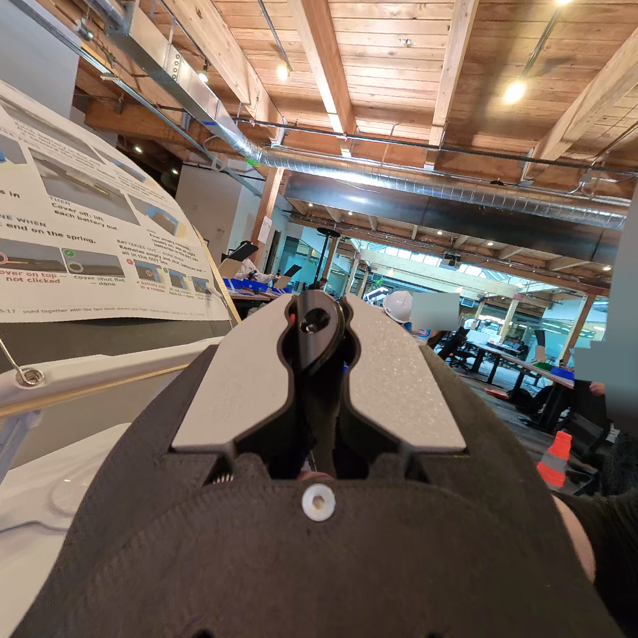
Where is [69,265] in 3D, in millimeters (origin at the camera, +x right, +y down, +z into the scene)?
(-201, -43, 216)

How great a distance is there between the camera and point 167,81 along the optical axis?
2.837 meters

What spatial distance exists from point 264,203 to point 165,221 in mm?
4693

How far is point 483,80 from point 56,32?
4.629 metres

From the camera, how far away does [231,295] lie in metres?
2.548

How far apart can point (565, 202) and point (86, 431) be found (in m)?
4.543

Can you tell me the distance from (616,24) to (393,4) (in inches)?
64.94

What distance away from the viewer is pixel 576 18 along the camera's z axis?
78.65 inches

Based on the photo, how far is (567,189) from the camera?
3.473 m

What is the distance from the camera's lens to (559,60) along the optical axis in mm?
2314

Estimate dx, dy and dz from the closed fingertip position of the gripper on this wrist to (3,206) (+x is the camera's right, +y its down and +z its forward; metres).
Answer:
(-0.231, -0.071, 0.052)

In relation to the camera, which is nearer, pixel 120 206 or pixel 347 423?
pixel 347 423

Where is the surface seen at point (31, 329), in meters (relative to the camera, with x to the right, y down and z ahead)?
(-0.189, 0.007, 0.176)

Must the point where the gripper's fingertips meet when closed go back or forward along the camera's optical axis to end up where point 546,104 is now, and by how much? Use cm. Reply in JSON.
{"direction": "forward", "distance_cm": 260.1}

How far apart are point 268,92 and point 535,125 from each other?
11.168 ft

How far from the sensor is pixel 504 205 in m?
3.375

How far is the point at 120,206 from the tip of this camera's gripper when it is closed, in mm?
292

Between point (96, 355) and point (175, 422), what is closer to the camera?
point (175, 422)

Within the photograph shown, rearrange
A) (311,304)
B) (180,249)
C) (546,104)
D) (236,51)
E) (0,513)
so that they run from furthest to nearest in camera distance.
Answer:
(236,51), (546,104), (180,249), (0,513), (311,304)

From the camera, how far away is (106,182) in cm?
29.9

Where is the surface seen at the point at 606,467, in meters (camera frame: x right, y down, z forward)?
(1.477, 0.765, 1.377)

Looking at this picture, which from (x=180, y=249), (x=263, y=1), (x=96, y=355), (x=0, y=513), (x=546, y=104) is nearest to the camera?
(x=96, y=355)

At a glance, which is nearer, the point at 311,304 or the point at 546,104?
the point at 311,304

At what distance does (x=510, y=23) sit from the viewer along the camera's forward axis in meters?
2.136

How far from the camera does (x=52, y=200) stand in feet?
0.750

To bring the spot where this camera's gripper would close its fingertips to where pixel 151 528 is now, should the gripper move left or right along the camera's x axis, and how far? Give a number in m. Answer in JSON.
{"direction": "left", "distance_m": 0.029}

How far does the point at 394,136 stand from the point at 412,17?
1.673 meters
